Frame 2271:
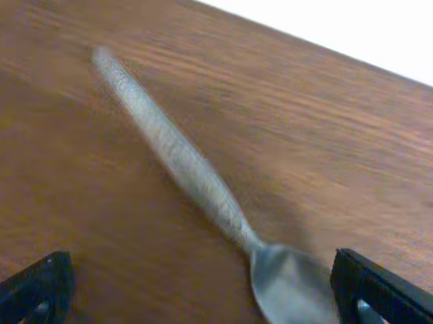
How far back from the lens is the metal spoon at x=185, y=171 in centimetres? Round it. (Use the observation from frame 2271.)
Maybe 12 cm.
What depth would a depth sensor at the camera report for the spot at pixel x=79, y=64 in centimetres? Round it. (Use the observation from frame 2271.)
The spot at pixel x=79, y=64 sits about 13 cm away.
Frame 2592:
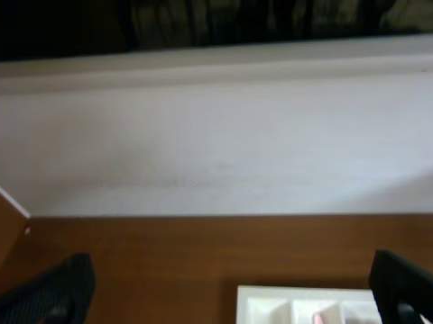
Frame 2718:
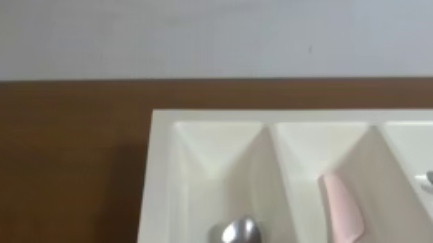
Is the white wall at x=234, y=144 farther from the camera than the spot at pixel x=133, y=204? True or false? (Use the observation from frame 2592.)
False
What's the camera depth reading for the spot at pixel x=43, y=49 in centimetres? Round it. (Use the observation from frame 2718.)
The spot at pixel x=43, y=49 sits about 60 cm away.
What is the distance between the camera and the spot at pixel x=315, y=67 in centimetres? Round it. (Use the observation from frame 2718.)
It's about 63 cm away.
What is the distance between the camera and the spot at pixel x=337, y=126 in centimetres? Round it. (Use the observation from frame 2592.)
That's 46 cm.
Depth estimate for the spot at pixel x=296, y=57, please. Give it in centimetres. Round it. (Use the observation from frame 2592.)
The spot at pixel x=296, y=57 sits about 37 cm away.
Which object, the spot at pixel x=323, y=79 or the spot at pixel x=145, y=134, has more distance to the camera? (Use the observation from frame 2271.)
The spot at pixel x=323, y=79 is further away.
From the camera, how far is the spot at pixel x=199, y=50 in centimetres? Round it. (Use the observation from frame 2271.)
Its depth is about 14 cm.
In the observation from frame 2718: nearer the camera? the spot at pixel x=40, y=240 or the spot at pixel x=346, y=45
Looks like the spot at pixel x=40, y=240.
